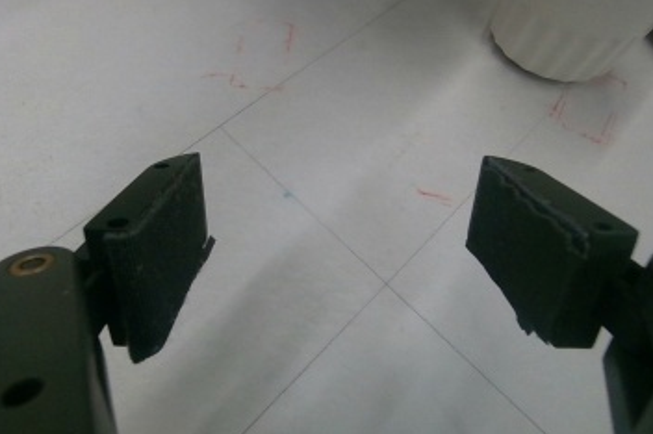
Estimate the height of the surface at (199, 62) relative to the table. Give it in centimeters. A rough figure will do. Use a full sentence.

Measured up from the table, the surface at (199, 62) is at 0 cm.

